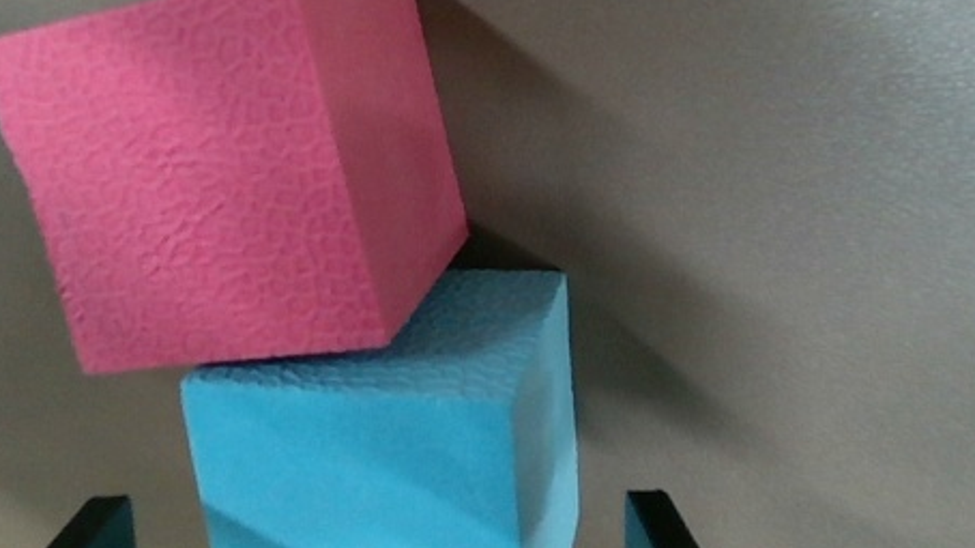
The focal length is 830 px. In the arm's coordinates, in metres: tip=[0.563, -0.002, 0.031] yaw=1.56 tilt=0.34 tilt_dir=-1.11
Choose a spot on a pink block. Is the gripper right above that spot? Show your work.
Pink block: pixel (228, 145)
Spot straight below the gripper: (382, 505)
Error right in the image ≈ -0.016 m
Error up in the image ≈ 0.076 m
Image right, in the arm's axes = (cos(yaw), sin(yaw)) = (cos(1.56), sin(1.56)) = (0.011, 1.000)
Image up, in the arm's axes = (-sin(yaw), cos(yaw)) = (-1.000, 0.011)
Move = error right × image right + error up × image up = -0.016 × (0.011, 1.000) + 0.076 × (-1.000, 0.011) = (-0.076, -0.015) m
New position = tip + move = (0.563, -0.002) + (-0.076, -0.015) = (0.487, -0.017) m
Distance to move = √((-0.076)² + (-0.015)²) = 0.077 m
Lined up (within 0.02 m)? 0.077 ≥ 0.02, so no
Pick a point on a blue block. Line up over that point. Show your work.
Blue block: pixel (391, 491)
Spot straight below the gripper: (382, 505)
Error right in the image ≈ 0.011 m
Error up in the image ≈ 0.019 m
Image right, in the arm's axes = (cos(yaw), sin(yaw)) = (cos(1.56), sin(1.56)) = (0.011, 1.000)
Image up, in the arm's axes = (-sin(yaw), cos(yaw)) = (-1.000, 0.011)
Move = error right × image right + error up × image up = 0.011 × (0.011, 1.000) + 0.019 × (-1.000, 0.011) = (-0.019, 0.011) m
New position = tip + move = (0.563, -0.002) + (-0.019, 0.011) = (0.544, 0.009) m
Distance to move = √((-0.019)² + 0.011²) = 0.022 m
Lined up before moving (within 0.02 m)? 0.022 ≥ 0.02, so no
